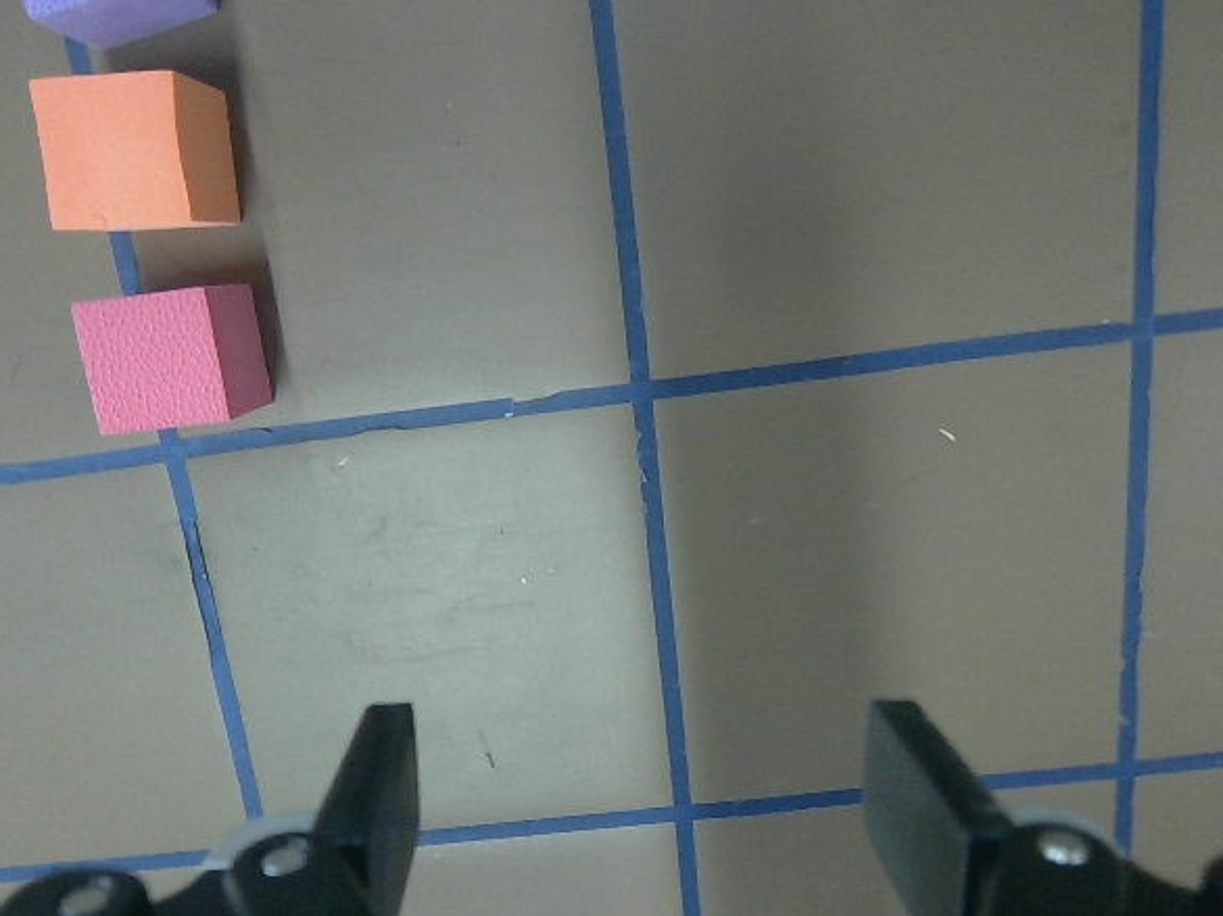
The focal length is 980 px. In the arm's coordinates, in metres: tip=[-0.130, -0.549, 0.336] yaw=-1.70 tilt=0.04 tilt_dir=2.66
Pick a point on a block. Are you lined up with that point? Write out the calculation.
Block: pixel (134, 145)
Spot straight below the gripper: (618, 415)
Gap right in the picture ≈ -0.198 m
Gap up in the picture ≈ 0.126 m
Picture right, in the arm's axes = (cos(yaw), sin(yaw)) = (cos(-1.70), sin(-1.70)) = (-0.129, -0.992)
Picture up, in the arm's axes = (-sin(yaw), cos(yaw)) = (0.992, -0.129)
Move = gap right × picture right + gap up × picture up = -0.198 × (-0.129, -0.992) + 0.126 × (0.992, -0.129) = (0.151, 0.180) m
Goal = tip + move = (-0.130, -0.549) + (0.151, 0.180) = (0.021, -0.369) m
Distance to move = √(0.151² + 0.180²) = 0.235 m
Lined up (within 0.02 m)? 0.235 ≥ 0.02, so no
